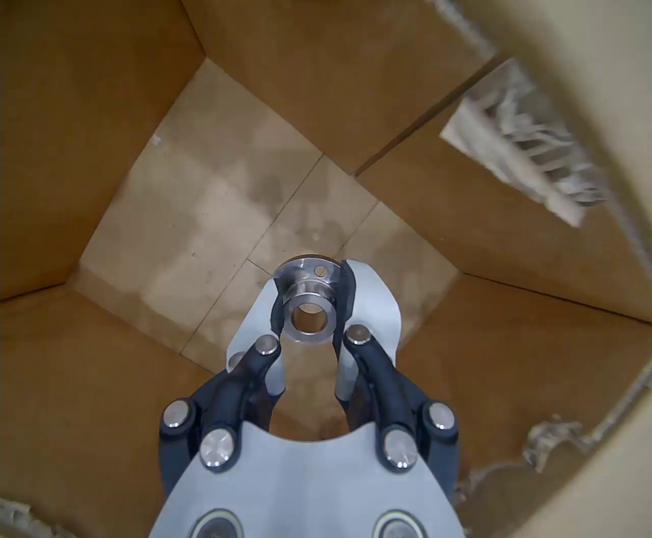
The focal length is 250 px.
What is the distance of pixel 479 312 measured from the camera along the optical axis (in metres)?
0.204

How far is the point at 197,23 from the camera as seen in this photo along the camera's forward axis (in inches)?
5.44

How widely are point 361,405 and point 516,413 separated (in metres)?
0.129

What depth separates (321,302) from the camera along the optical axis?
12.3 cm

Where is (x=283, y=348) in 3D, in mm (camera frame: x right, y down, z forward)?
(-36, 78, 240)

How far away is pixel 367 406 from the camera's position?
0.073 m

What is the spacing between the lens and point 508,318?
0.179 m

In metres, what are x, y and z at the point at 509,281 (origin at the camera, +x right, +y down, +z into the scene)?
(0.149, 0.010, 0.188)

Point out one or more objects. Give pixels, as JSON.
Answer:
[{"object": "flanged metal ring", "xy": [306, 318]}]

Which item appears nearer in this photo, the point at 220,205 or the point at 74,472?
the point at 74,472

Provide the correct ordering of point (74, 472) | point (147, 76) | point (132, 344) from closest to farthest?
point (74, 472) → point (147, 76) → point (132, 344)

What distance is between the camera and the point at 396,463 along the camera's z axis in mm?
53

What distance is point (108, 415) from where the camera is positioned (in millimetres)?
144

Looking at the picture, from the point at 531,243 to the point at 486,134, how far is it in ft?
0.262

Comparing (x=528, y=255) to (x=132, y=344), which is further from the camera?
(x=132, y=344)

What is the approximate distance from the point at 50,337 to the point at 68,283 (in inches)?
2.53

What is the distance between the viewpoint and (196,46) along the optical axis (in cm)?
16.3

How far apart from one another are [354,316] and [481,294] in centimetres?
17.5
